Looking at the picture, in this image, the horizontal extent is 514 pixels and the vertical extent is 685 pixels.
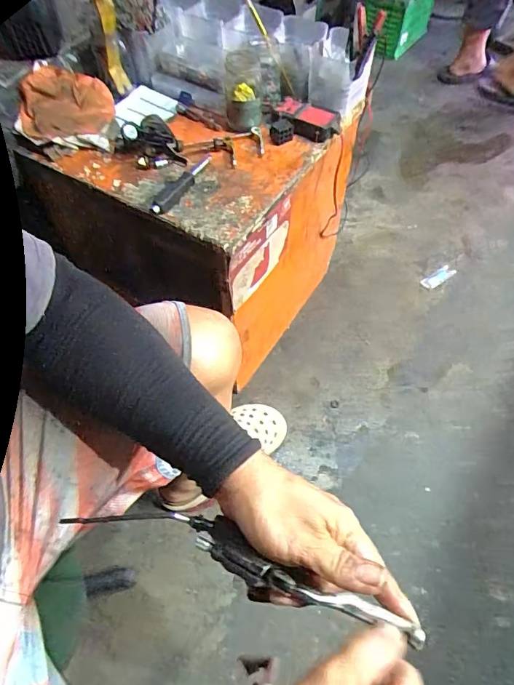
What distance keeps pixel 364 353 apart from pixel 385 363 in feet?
0.18

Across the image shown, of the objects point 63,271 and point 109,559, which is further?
point 109,559

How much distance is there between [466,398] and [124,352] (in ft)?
2.87

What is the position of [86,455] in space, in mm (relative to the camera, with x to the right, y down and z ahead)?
(-173, 115, 457)

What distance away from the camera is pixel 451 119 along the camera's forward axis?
156.5 centimetres

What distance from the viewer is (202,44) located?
0.80 meters

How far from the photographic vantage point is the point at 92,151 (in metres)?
0.74

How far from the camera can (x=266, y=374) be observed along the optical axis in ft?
3.46

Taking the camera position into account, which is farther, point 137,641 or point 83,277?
point 137,641

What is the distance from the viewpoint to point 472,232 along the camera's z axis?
1330 millimetres

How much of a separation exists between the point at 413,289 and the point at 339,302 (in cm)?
20.2

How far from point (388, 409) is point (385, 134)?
1.03 meters

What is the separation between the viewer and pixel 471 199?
141.1 cm

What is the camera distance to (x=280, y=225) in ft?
2.50

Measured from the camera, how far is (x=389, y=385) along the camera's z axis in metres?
1.04

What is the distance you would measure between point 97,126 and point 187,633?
0.88m

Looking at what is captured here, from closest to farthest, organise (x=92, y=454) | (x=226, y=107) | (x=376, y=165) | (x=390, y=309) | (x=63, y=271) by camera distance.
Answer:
1. (x=63, y=271)
2. (x=92, y=454)
3. (x=226, y=107)
4. (x=390, y=309)
5. (x=376, y=165)

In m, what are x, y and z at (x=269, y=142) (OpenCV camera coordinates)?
(0.021, -0.336, 0.756)

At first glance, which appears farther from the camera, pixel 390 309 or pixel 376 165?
pixel 376 165

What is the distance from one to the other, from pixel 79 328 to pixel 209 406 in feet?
0.43

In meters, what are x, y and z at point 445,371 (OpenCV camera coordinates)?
(0.441, 0.069, 1.053)

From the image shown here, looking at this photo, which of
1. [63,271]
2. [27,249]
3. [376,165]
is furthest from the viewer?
[376,165]

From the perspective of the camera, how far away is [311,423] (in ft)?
3.26
